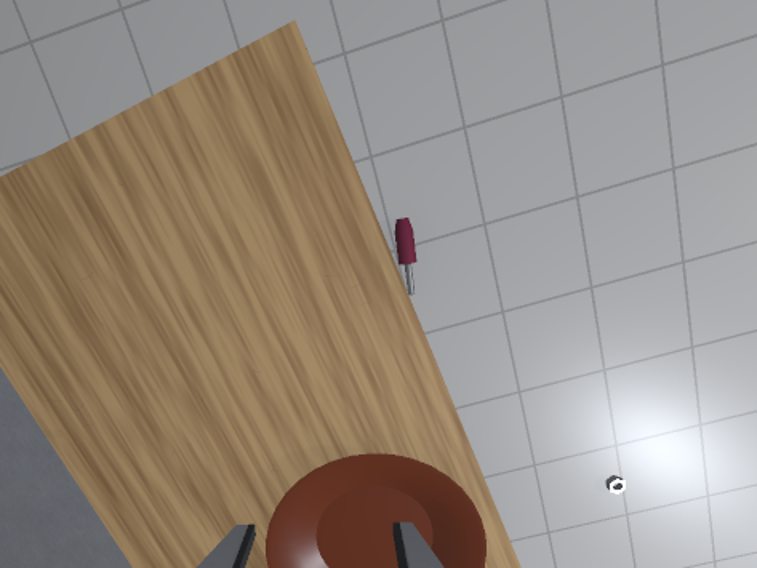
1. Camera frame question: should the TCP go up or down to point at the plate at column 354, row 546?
Down
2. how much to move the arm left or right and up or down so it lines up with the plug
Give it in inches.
Right 1.5 inches, up 3.6 inches
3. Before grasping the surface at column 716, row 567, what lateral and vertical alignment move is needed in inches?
Right 10.2 inches, down 4.8 inches
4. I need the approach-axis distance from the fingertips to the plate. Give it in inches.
5.3 inches
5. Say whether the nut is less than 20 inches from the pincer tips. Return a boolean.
True
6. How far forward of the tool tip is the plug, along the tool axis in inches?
4.8 inches
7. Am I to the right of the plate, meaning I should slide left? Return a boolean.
False
